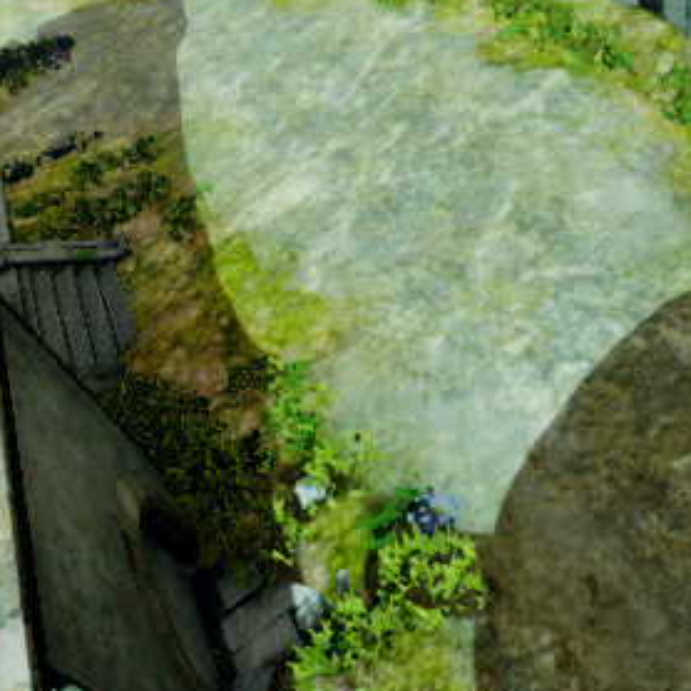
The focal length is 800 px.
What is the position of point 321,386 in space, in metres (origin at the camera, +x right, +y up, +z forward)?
(-0.30, -0.47, 11.63)

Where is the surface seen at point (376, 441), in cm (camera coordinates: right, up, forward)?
(45, -116, 1111)

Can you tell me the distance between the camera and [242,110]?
17903mm

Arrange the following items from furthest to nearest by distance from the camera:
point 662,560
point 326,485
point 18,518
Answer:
point 326,485 > point 662,560 > point 18,518

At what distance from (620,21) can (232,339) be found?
9.67 m

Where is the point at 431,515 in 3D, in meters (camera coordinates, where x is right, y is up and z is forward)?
(1.10, -1.98, 10.46)

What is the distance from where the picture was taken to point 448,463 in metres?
10.7

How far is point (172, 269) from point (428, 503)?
7.20 meters

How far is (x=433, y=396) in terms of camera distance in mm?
11181

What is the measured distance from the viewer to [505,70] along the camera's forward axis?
14.8m

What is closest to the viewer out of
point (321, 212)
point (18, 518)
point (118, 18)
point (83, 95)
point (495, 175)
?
point (18, 518)

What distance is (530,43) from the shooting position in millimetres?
15034

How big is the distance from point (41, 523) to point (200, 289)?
761 centimetres

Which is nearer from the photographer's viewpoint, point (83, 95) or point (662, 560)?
point (662, 560)

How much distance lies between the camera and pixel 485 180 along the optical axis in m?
13.1

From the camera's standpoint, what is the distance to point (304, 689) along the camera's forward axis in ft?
30.7

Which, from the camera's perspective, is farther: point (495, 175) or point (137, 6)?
point (137, 6)

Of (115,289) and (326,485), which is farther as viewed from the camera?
(115,289)

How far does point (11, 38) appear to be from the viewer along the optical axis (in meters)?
26.0

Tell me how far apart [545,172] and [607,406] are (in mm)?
4461

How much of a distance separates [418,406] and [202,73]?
1247 cm

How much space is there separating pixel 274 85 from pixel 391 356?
931cm

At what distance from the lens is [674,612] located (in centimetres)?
889
